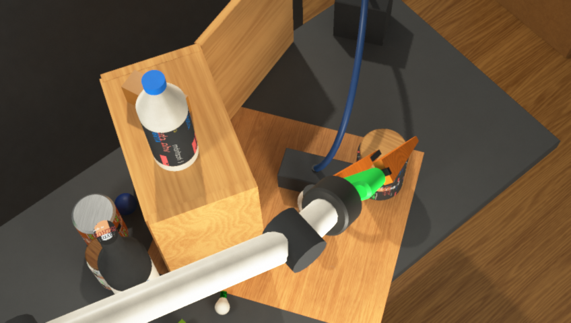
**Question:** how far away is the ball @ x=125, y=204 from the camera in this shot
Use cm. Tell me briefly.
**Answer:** Looks like 138 cm.

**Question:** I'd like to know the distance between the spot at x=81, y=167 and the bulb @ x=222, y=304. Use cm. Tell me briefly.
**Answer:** Straight line: 77 cm.

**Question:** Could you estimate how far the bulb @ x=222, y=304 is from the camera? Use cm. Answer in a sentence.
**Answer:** It's 130 cm away.

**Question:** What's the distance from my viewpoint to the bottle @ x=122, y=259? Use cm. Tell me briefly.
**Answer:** 112 cm or so.

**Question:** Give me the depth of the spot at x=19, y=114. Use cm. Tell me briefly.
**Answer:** Roughly 163 cm.

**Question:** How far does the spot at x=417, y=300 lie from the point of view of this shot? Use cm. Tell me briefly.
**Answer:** 220 cm or so.

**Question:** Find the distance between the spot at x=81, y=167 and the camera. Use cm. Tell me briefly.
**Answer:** Estimated at 192 cm.

